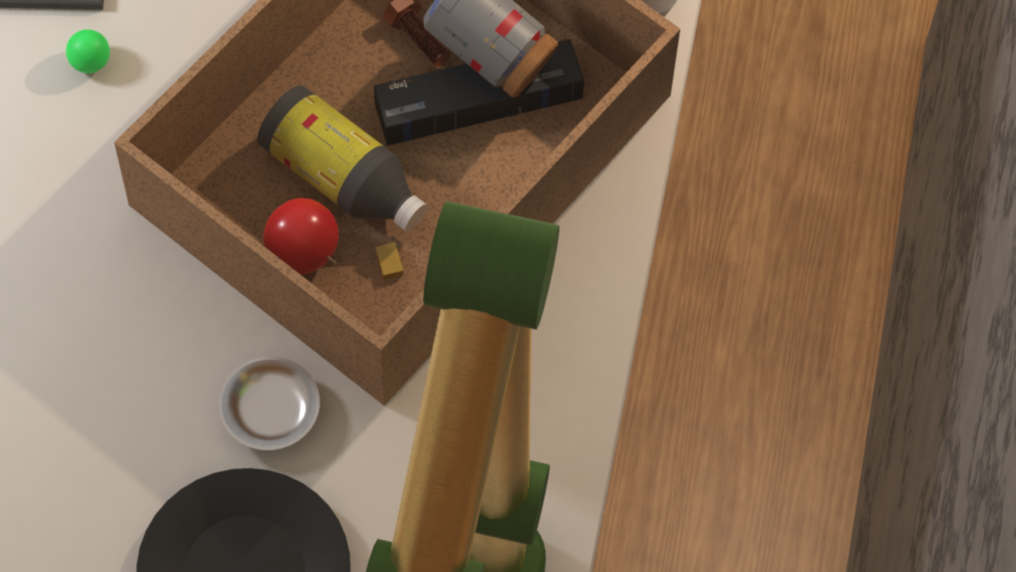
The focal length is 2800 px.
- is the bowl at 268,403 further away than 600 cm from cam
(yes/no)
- no
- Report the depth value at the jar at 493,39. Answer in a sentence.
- It's roughly 245 cm from the lens.
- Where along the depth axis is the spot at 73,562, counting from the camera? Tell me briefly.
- Looks like 235 cm.
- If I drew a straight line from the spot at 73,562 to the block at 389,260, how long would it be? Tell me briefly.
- Just about 38 cm.
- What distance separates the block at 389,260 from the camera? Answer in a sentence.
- The block at 389,260 sits about 246 cm away.
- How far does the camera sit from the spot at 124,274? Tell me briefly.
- Roughly 246 cm.
